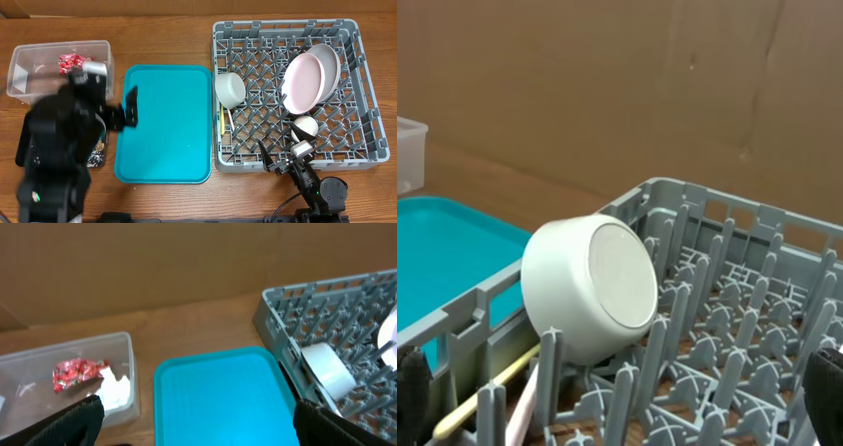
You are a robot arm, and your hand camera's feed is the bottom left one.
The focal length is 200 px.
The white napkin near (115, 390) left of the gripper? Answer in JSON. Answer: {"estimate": true}
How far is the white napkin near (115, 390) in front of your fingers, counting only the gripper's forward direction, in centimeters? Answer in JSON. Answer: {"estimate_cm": 26.7}
